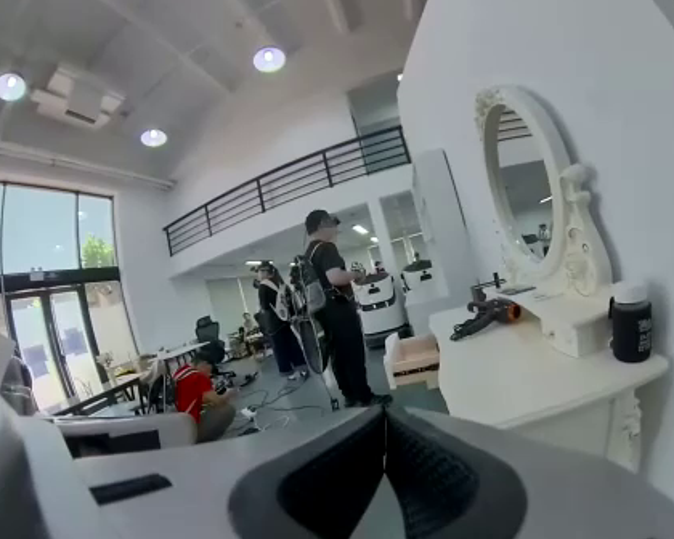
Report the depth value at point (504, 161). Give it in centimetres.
78 cm
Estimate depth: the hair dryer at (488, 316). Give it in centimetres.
71 cm
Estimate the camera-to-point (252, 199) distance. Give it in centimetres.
497 cm
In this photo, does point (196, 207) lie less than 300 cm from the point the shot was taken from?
no
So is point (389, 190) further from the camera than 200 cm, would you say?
yes
